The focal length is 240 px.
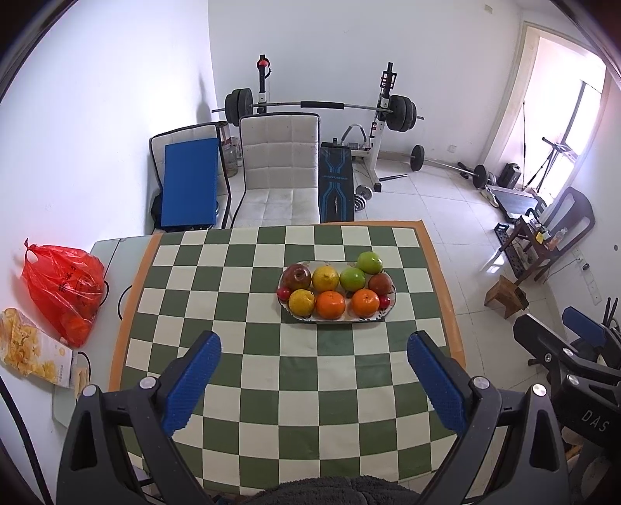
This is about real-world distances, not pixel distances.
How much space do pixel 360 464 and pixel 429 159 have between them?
2.801 m

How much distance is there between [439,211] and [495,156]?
138.1 cm

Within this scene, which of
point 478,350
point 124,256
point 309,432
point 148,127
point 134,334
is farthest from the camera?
point 478,350

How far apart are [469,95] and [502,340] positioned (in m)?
2.316

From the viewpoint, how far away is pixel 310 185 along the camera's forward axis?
124.4 cm

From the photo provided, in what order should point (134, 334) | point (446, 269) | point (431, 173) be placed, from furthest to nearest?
point (431, 173) → point (446, 269) → point (134, 334)

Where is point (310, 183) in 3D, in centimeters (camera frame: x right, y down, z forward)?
(-1.3, -43.7, 123.2)

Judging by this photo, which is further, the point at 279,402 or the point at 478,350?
the point at 478,350

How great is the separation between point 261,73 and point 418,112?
1.534m

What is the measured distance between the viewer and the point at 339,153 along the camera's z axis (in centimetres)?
190.6

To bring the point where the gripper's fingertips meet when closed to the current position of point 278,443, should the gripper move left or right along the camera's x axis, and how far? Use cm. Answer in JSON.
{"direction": "left", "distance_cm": 6.7}

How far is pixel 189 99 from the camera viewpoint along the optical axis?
48.80 inches

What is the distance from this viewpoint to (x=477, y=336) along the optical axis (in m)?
1.218

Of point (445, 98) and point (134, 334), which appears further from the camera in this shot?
point (445, 98)

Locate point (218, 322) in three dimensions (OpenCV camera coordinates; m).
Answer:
(-0.217, 0.133, 0.508)

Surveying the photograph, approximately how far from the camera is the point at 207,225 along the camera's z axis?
1057 mm

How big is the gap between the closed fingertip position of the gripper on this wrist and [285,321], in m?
0.404

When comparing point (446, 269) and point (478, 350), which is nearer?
point (478, 350)

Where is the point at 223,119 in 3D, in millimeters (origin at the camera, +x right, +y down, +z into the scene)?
(-844, -1373, 1843)

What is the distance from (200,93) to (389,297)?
1.986 metres

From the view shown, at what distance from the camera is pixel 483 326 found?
126.0 centimetres

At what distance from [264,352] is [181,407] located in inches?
17.01

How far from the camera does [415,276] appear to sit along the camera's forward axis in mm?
599

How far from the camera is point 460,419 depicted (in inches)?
2.22

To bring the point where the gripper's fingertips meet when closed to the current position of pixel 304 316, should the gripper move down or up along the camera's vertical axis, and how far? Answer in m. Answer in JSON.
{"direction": "down", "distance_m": 0.078}

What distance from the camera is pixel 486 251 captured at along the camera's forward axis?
1.644 meters

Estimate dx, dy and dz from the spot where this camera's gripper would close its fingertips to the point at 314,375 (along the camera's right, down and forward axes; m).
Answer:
(0.005, 0.194, 0.321)
